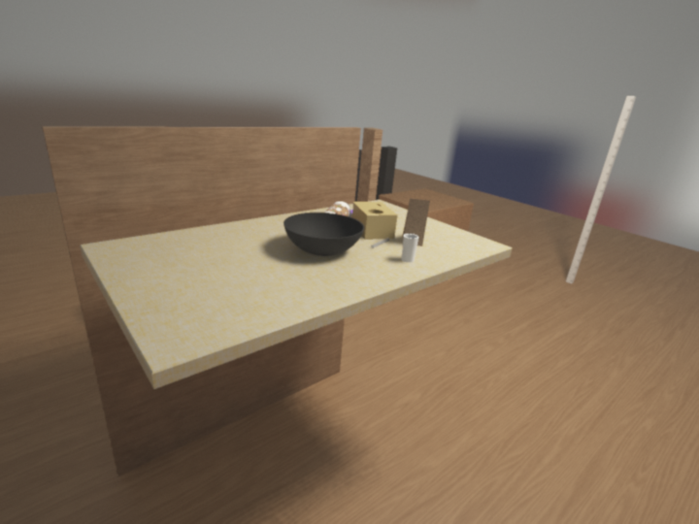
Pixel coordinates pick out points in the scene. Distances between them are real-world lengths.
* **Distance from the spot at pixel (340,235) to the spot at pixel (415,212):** 204 millimeters
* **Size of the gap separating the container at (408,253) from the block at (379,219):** 127 millimeters
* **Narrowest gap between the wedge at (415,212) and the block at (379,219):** 23 millimeters
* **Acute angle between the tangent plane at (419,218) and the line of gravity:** 0°
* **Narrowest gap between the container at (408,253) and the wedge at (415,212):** 88 millimeters
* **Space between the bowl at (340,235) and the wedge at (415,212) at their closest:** 127 millimeters
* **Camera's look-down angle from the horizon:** 24°
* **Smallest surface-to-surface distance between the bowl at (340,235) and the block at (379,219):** 43 millimeters
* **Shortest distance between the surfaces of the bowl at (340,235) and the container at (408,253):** 97 millimeters
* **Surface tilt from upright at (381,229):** 0°
